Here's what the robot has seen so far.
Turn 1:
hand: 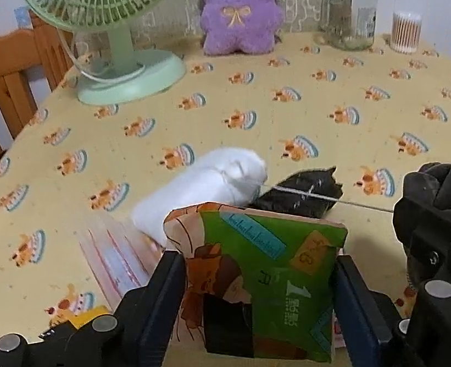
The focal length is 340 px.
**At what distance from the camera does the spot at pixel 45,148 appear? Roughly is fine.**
~37 centimetres.

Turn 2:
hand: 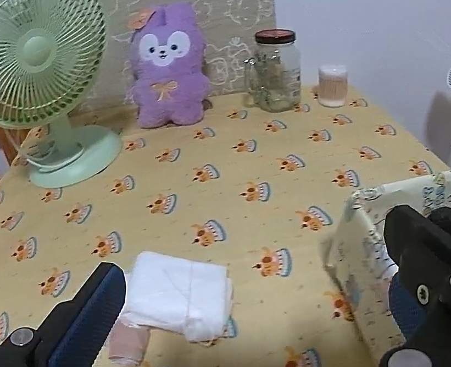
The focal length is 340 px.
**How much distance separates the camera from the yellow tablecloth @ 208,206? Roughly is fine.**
~41 centimetres.

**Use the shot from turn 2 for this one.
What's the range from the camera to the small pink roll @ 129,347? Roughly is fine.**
~26 centimetres.

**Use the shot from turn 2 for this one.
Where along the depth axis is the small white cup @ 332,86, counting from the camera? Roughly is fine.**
~58 centimetres.

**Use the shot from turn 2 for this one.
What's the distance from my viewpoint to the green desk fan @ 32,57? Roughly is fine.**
~33 centimetres.

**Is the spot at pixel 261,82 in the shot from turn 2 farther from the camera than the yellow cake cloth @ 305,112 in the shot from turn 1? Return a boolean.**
True

